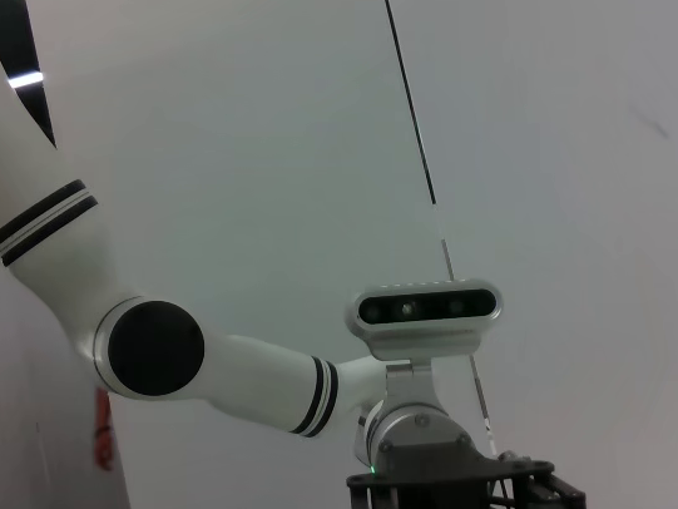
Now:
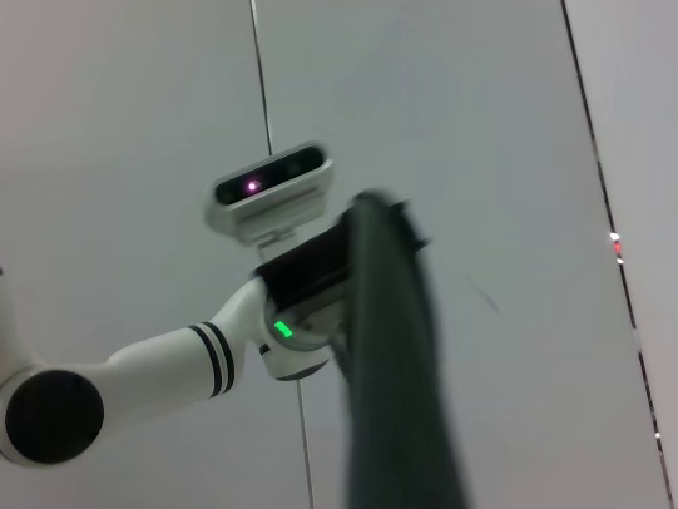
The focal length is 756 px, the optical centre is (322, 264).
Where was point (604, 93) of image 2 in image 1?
out of view
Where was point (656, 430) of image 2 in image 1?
out of view
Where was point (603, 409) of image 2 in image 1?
out of view
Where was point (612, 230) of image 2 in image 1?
out of view
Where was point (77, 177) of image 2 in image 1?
[189, 58]
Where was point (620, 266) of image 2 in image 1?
out of view
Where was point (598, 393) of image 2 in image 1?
out of view
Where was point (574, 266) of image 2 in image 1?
out of view
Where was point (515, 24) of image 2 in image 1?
out of view
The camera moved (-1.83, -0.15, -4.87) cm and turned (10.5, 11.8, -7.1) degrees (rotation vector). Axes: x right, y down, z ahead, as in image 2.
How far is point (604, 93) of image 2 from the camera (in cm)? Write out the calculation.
Same point in image 1: out of view, so can't triangulate
Estimated depth ≈ 88.9 cm
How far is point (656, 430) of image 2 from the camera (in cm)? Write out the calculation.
Same point in image 1: out of view, so can't triangulate
Estimated depth ≈ 85.7 cm
